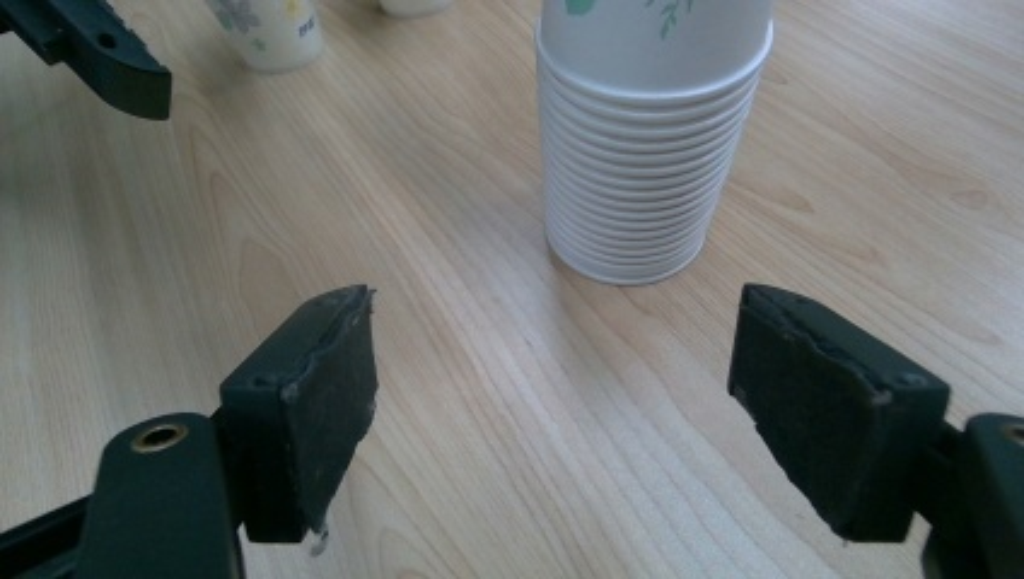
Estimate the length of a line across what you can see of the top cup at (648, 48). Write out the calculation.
Actual size ≈ 6.2 cm
Edge pixels: (542, 48), (761, 48)
Size in the image = 761 - 542 = 219 px
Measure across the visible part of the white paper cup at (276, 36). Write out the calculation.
Actual size ≈ 5.3 cm
Edge pixels: (228, 36), (320, 36)
Size in the image = 320 - 228 = 92 px
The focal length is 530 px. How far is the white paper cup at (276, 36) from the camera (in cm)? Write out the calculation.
Distance = focal length · actual size / size in the image = 530 · 5.3 / 92 = 30.5 cm
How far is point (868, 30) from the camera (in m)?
0.305
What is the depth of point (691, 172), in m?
0.173
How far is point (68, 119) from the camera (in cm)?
32.6
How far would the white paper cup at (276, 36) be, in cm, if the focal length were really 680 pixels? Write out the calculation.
Distance = focal length · actual size / size in the image = 680 · 5.3 / 92 = 39.2 cm
